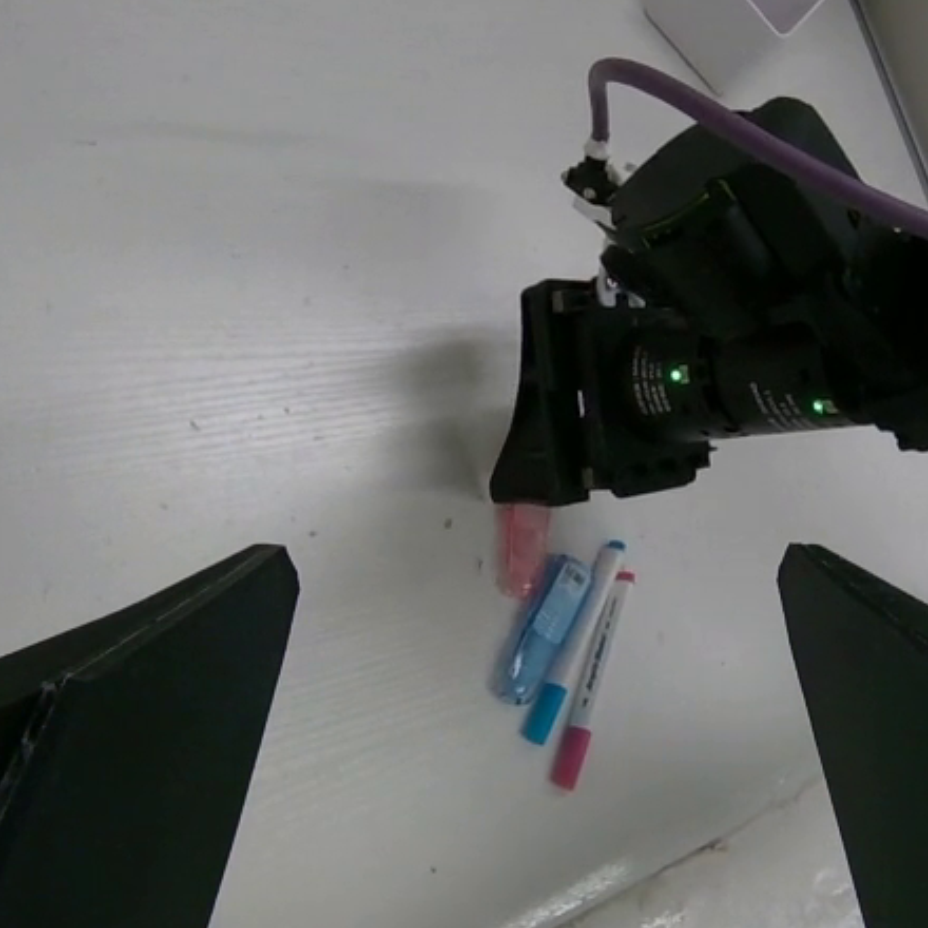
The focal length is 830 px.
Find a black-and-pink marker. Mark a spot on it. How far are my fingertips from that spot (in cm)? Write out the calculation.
Where the fingertips would meet: pixel (534, 562), depth ≈ 14.9 cm
Black-and-pink marker: pixel (576, 735), depth ≈ 42.4 cm
Ahead = object depth − fingertip depth = 42.4 − 14.9 = 27.5 cm
Right of the fingertips ≈ 1.1 cm
Down from the fingertips ≈ 11.9 cm
Total distance = √(ahead² + right² + down²) = √(27.5² + 1.1² + 11.9²) = 30.0 cm
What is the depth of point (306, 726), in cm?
36.4
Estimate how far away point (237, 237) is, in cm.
41.2
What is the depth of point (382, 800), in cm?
37.2
